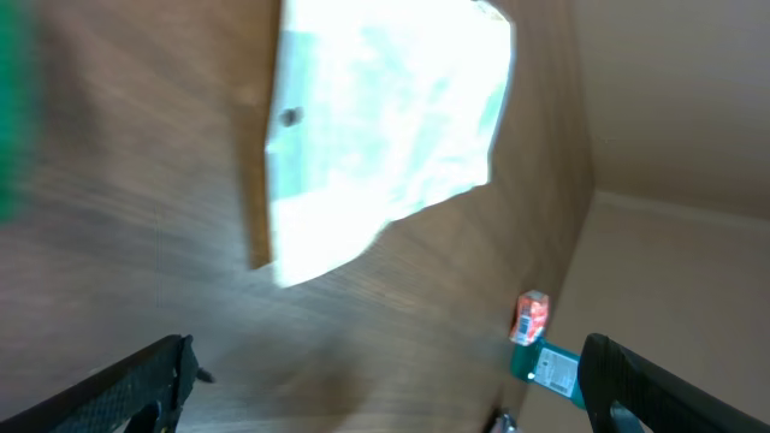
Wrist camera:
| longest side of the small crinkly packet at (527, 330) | 0.079 m |
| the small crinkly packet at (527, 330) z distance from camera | 0.546 m |
